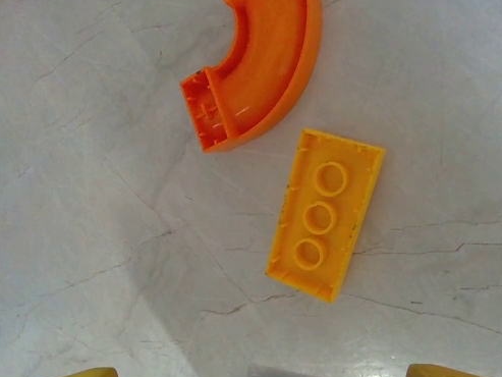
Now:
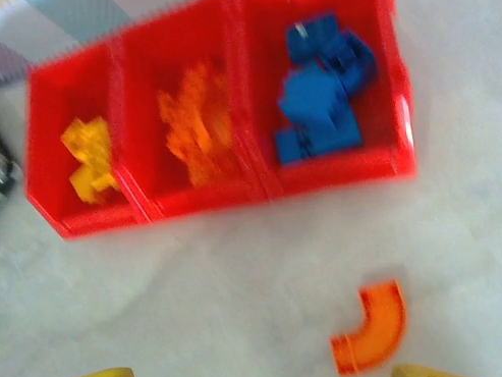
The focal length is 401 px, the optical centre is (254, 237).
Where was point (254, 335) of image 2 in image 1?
[97, 119]
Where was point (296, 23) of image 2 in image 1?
out of view
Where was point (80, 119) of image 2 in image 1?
out of view
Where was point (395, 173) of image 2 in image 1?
out of view
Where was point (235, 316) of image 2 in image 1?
[70, 94]
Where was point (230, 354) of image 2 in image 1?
[76, 156]
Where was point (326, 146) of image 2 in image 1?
out of view
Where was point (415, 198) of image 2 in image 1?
out of view
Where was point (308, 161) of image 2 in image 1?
out of view
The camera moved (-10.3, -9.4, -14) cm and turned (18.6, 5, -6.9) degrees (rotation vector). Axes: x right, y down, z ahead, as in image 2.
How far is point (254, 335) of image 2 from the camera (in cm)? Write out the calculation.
Same point in image 1: (97, 119)
Lens distortion: small
Without the rotation = (97, 119) rotated by (-18.6, -5, 6.9) degrees = (71, 231)
Disparity in x = 71 − 254 = -183 px
Pixels from centre = 71 − 254 = -183 px
Depth = (focal length × move right − pixels from centre × move ahead) ÷ disparity = (401 × (-10.3) − (-183) × (-14)) ÷ (-183) = (-4130.3 − 2562) ÷ (-183) = -6692.3 ÷ (-183) = 36.6 cm
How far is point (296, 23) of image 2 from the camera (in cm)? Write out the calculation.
Same point in image 1: out of view, so can't triangulate
Estimated depth ≈ 36.3 cm
